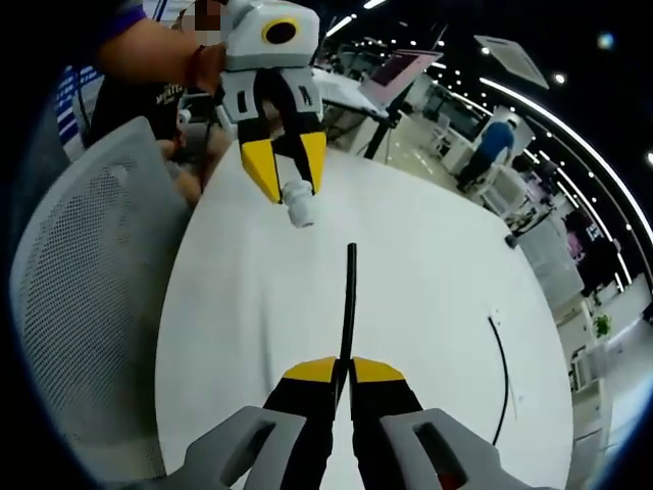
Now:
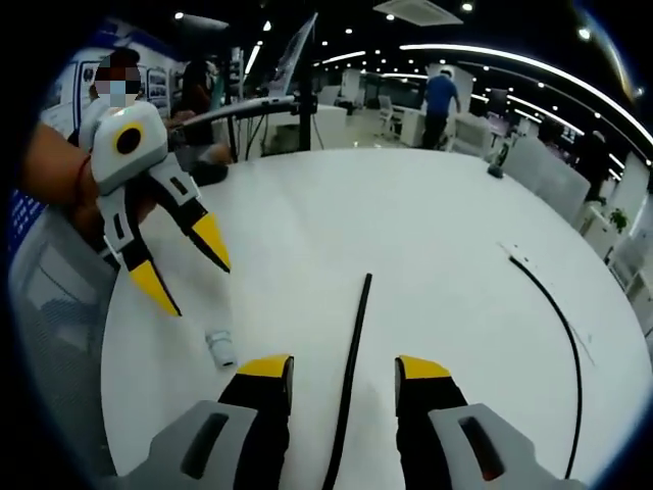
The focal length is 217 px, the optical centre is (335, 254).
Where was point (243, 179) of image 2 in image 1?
hidden
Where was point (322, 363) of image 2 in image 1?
[367, 340]
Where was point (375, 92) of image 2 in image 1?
[438, 105]
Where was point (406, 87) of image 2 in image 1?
[468, 113]
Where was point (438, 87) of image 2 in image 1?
[498, 132]
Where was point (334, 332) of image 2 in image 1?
[376, 323]
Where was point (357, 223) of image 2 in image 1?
[403, 251]
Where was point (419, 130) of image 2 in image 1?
[463, 160]
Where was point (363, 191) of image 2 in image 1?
[411, 223]
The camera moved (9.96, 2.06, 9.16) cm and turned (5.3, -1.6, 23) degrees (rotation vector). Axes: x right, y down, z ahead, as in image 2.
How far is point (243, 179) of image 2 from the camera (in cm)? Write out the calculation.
Match in image 1: hidden, so can't triangulate
Depth by eye ≈ 39.2 cm
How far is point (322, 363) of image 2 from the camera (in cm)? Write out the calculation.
Match in image 1: (367, 340)
Lens distortion: too large to triangulate
Depth by eye ≈ 15.2 cm
